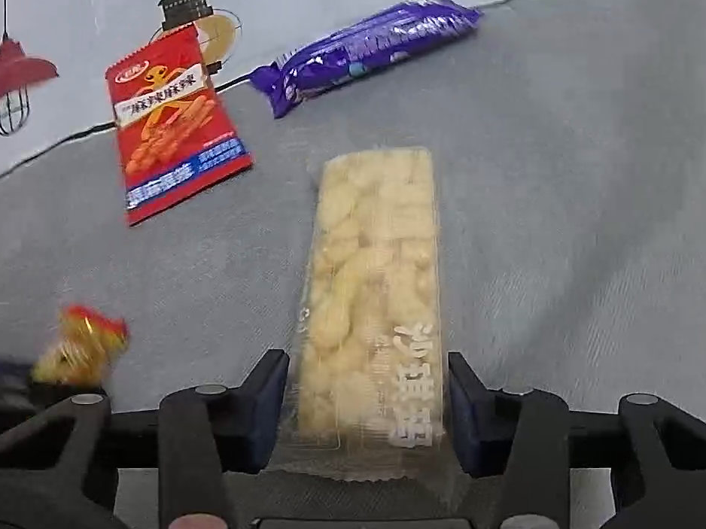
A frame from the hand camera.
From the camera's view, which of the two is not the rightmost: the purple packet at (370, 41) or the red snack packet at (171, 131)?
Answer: the red snack packet
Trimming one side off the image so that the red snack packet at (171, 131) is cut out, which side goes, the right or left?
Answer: left
